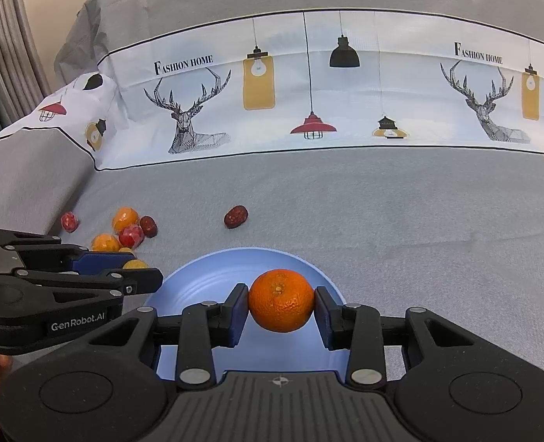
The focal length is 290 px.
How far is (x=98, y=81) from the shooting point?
0.538 metres

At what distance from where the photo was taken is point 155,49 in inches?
19.93

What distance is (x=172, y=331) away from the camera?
0.087m

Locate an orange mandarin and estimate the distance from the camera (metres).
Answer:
(281, 300), 0.124 metres

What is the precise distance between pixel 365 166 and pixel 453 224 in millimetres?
160

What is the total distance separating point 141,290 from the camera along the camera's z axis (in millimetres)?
186

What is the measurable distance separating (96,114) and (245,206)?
408 millimetres

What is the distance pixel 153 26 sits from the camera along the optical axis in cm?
47.8

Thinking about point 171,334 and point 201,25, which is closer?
point 171,334

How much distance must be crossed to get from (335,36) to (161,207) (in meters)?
0.441

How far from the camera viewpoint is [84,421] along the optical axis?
36 mm

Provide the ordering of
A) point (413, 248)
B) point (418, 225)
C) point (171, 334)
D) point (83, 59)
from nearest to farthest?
point (171, 334) → point (413, 248) → point (418, 225) → point (83, 59)

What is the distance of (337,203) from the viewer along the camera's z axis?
368mm

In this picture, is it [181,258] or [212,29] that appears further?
[212,29]

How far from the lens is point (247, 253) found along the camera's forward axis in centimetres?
30.1

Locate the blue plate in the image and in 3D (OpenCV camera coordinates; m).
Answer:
(206, 278), at (-0.070, 0.061, 0.300)

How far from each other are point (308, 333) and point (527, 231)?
0.318 metres

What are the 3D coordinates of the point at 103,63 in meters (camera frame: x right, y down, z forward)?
(-0.405, -0.375, 0.535)

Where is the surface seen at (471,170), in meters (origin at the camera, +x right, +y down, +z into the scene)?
(0.312, -0.081, 0.376)
